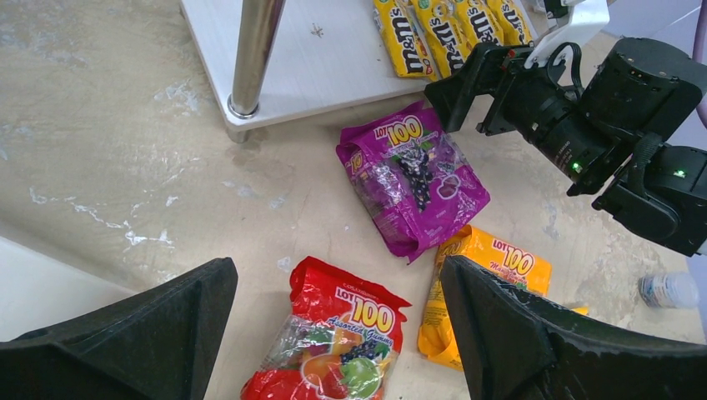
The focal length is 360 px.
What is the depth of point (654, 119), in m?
0.27
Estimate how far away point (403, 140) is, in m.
0.43
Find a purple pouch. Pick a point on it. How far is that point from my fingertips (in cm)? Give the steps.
Where the fingertips would meet: at (340, 264), depth ≈ 14.8 cm
Purple pouch: at (423, 195), depth ≈ 42.6 cm
Ahead = object depth − fingertip depth = 42.6 − 14.8 = 27.8 cm
Right of the fingertips ≈ 8.4 cm
Down from the fingertips ≈ -3.4 cm
Straight-line distance = √(ahead² + right² + down²) = √(27.8² + 8.4² + (-3.4)²) = 29.2 cm
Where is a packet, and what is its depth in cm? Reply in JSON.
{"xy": [332, 356], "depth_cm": 31.2}
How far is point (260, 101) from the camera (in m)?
0.36
